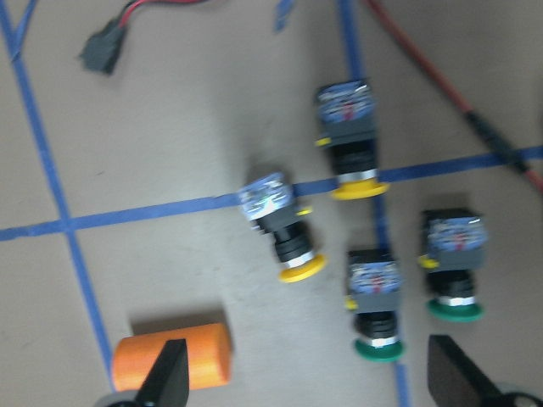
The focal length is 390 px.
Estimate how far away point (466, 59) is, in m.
0.273
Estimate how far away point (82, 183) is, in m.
0.303
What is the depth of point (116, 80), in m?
0.286
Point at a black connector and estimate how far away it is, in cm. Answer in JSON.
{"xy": [100, 52], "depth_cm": 26.8}
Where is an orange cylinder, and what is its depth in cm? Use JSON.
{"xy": [208, 341], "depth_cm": 28.9}
